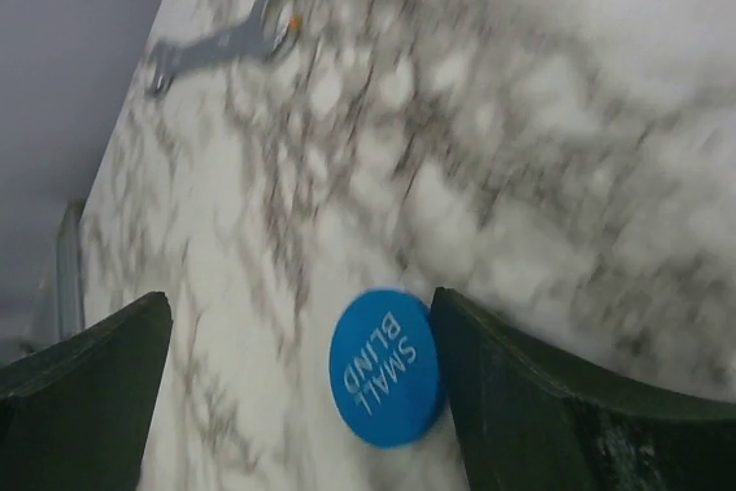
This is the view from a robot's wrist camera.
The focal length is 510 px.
Query: What left-right shift would put the TCP in line with the round blue plastic disc?
Result: right 0.025 meters
Query: distance from camera to the round blue plastic disc?
Result: about 0.154 meters
